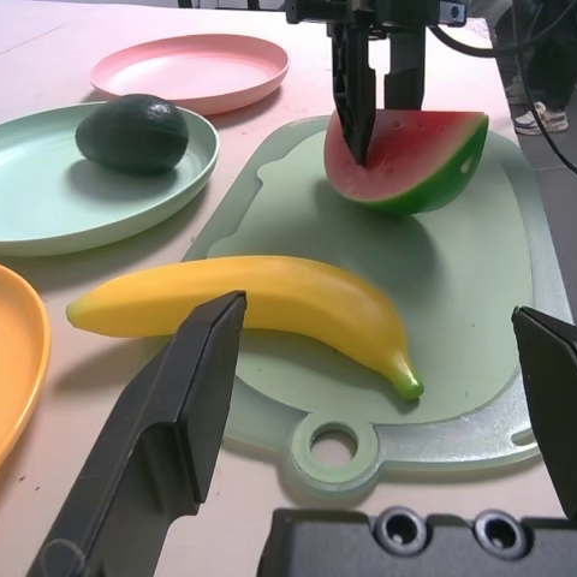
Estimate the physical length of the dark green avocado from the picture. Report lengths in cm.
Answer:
7.4 cm
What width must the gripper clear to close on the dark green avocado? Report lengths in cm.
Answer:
5.1 cm
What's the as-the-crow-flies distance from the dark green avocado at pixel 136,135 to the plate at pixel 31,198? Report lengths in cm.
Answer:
8.2 cm
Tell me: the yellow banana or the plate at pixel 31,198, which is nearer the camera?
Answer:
The yellow banana
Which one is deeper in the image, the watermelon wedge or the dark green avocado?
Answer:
The dark green avocado
